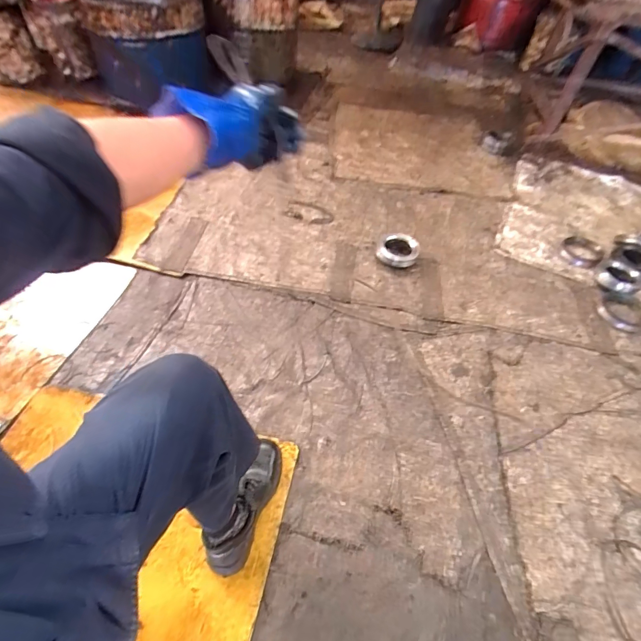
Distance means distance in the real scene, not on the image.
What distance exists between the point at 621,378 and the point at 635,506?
1.249 feet

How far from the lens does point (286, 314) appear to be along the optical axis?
118.2cm

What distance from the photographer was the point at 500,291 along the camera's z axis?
1334 mm

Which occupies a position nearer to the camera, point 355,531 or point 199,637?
point 199,637

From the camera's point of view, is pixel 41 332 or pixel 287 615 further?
pixel 41 332

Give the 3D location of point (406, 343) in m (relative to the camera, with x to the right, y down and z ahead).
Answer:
(0.258, 0.070, 1.153)

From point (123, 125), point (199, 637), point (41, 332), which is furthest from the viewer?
point (41, 332)

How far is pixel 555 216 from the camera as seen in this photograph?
163.0cm

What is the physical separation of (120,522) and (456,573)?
69.4cm

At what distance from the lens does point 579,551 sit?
84.1cm

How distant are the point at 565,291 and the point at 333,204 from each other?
0.910 metres

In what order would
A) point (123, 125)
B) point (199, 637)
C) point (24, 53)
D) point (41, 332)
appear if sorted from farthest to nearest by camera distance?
point (24, 53) → point (41, 332) → point (199, 637) → point (123, 125)

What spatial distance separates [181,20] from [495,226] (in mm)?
1699

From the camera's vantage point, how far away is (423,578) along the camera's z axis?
789mm

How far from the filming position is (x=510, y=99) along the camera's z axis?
88.52 inches

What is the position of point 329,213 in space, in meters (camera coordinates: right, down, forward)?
(0.036, -0.431, 1.540)

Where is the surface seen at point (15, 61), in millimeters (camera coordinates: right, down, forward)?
(-1617, -1375, 2037)

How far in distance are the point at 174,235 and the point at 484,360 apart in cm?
110.9

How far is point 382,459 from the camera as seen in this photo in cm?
93.5

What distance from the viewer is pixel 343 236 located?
143.0 cm

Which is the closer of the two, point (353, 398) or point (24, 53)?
point (353, 398)

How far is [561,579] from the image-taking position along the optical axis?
80.5 centimetres

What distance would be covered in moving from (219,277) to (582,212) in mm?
1529
